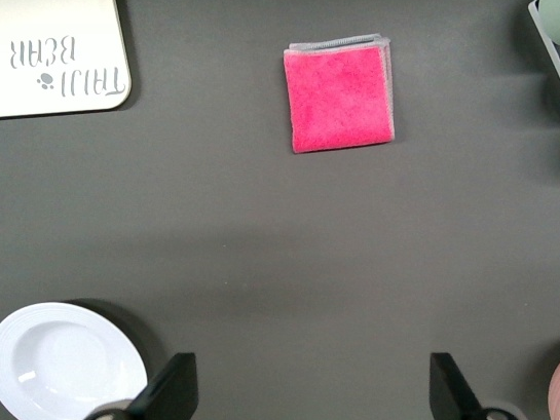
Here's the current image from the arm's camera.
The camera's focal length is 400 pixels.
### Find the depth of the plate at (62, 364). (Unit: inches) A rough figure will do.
22 inches.

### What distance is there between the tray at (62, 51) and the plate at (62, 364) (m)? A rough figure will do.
0.42 metres.

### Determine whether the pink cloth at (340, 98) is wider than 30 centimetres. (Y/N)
N.

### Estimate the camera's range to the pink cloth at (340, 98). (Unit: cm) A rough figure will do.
46 centimetres.

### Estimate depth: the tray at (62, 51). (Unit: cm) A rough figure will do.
47 centimetres.

